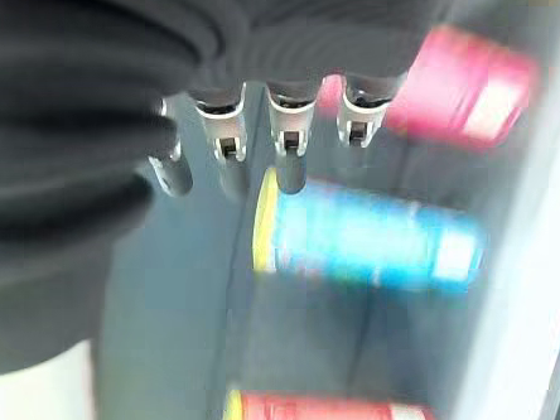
1. Which lies at the greater depth: the spot at pixel column 6, row 395 or the spot at pixel column 423, row 419?
The spot at pixel column 423, row 419.
2. How far off is the spot at pixel column 6, row 395 from the spot at pixel column 372, row 246? Report lengths in cm. Roughly is fine.
~26cm.
3. Nearer to camera: the spot at pixel column 58, row 320, or the spot at pixel column 372, row 246?
The spot at pixel column 58, row 320.
4. Depth to the spot at pixel column 49, row 153, please. Report lengths in cm. Roughly is fine.
~5cm.
5. The spot at pixel column 138, row 48 is how far from the camera? Report lengths in cm. Roughly is fine.
~5cm.
